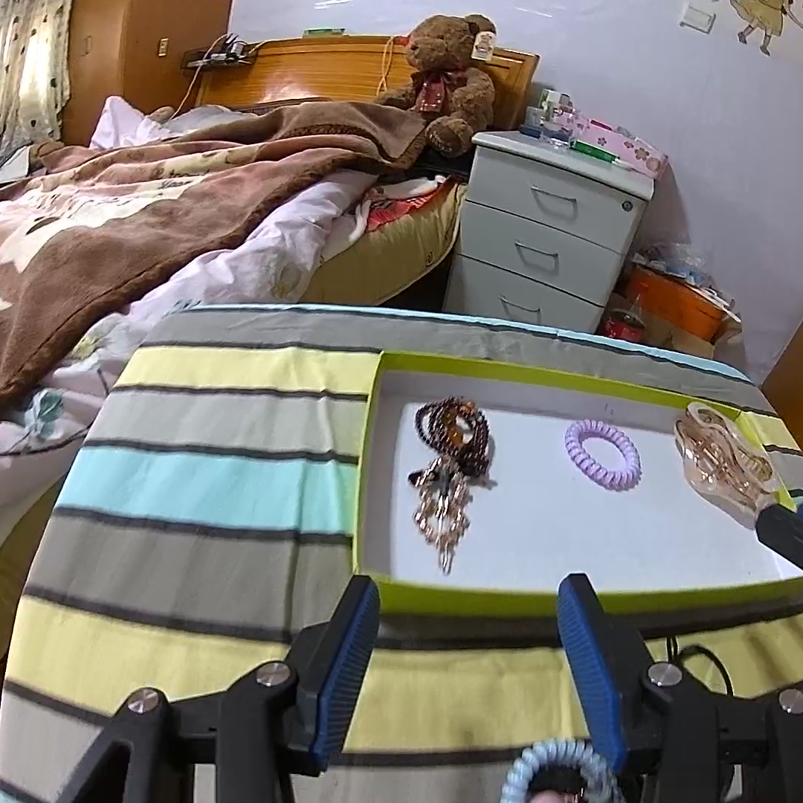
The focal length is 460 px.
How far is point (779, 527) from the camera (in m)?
0.156
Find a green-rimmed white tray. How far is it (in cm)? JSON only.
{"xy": [392, 589], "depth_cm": 17.2}
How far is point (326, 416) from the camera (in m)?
0.262
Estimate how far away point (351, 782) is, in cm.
14.1
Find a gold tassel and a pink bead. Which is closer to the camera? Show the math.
Gold tassel: pixel (451, 462), depth: about 24.3 cm
Pink bead: pixel (559, 801), depth: about 13.6 cm
Comparison: 13.6 < 24.3
Closer: pink bead
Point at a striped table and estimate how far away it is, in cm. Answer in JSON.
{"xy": [191, 492], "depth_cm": 20.9}
